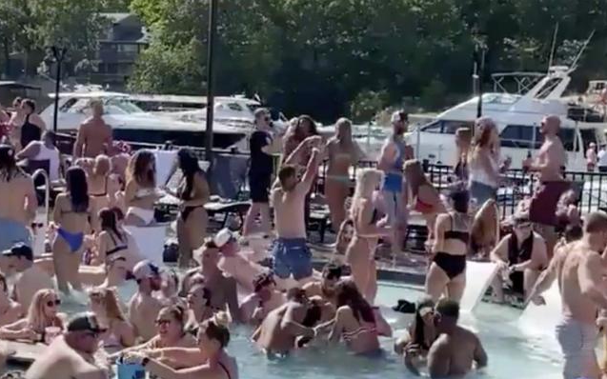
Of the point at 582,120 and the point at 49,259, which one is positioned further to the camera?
the point at 582,120

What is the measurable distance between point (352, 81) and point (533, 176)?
4361 cm

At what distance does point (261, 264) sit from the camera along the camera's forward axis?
1328 cm

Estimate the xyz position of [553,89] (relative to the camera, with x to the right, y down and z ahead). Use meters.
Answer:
(8.24, -3.31, 42.53)

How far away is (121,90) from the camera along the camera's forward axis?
220 feet

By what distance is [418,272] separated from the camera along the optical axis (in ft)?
47.9

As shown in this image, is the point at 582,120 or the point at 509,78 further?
the point at 509,78

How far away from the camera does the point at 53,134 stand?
18.8m

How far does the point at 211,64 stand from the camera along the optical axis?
1796 centimetres

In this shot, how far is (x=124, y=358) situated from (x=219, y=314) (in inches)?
56.5

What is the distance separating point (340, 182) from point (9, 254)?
4.69 meters

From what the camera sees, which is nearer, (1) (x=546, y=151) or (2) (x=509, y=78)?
(1) (x=546, y=151)

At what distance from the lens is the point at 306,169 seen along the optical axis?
13.8m

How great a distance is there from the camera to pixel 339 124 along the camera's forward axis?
48.5 feet

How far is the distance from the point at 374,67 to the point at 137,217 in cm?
4835

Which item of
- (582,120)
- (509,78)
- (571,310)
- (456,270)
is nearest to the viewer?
(571,310)

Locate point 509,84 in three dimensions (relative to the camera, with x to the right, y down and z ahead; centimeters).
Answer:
(985, -503, 6159)

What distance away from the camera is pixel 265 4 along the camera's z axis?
60292 mm

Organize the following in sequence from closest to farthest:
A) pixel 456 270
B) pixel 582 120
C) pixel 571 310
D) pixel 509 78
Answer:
pixel 571 310 → pixel 456 270 → pixel 582 120 → pixel 509 78

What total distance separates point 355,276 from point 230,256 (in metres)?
1.26

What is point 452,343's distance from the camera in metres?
10.1

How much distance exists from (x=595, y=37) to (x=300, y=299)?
59539 mm

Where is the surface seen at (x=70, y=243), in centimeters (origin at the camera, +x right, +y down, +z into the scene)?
(-235, 54, 1278)
